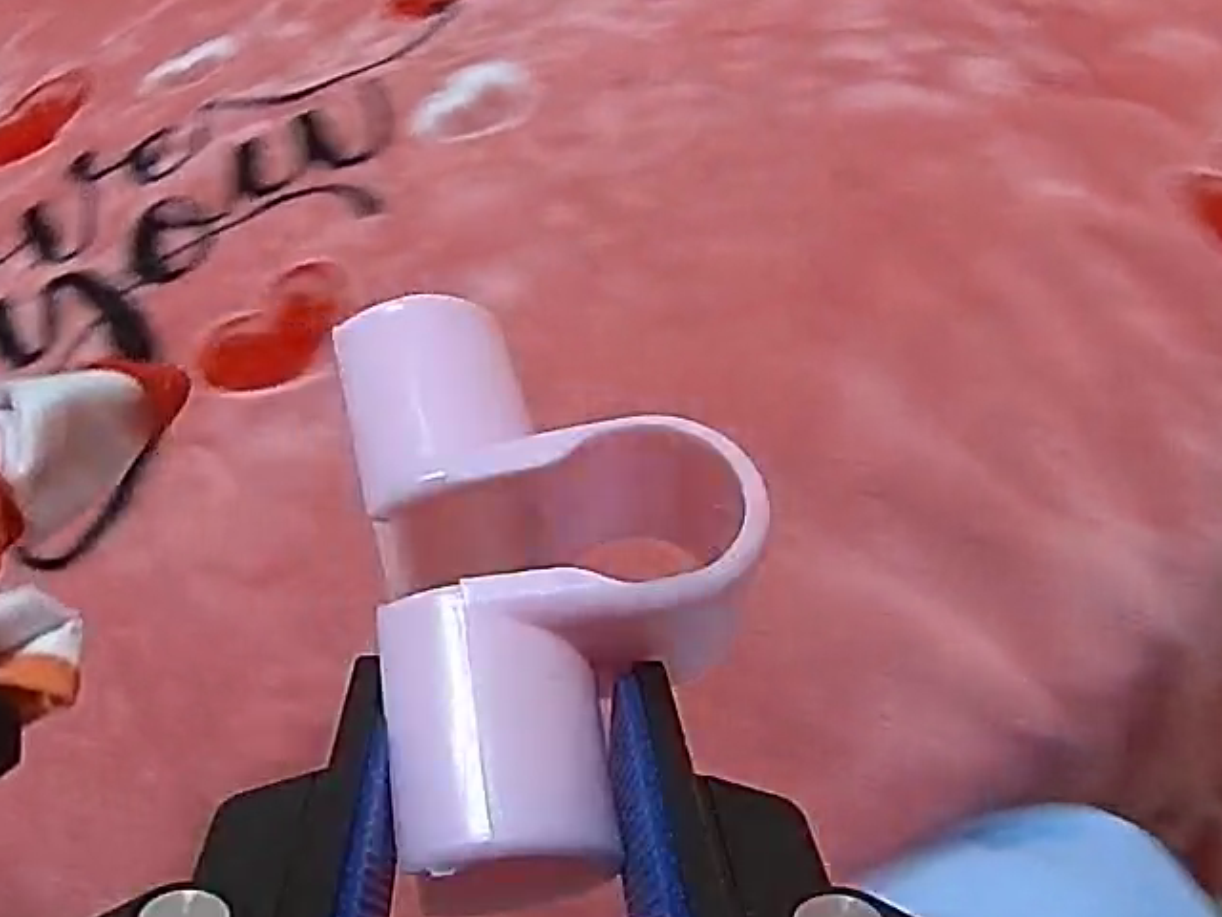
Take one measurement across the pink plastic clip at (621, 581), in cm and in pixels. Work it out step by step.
Actual size ≈ 3.9 cm
Edges: (378, 613), (755, 564)
Size in the image = √((755 - 378)² + (613 - 564)²) = 380 px
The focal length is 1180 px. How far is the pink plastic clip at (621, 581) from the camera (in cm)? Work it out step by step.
Distance = focal length × actual size / size in the image = 1180 × 3.9 / 380 = 12.1 cm
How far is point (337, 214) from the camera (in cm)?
40.3
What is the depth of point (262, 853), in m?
0.09
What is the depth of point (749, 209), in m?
0.33
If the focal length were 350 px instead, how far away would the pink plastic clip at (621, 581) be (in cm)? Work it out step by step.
Distance = focal length × actual size / size in the image = 350 × 3.9 / 380 = 3.6 cm
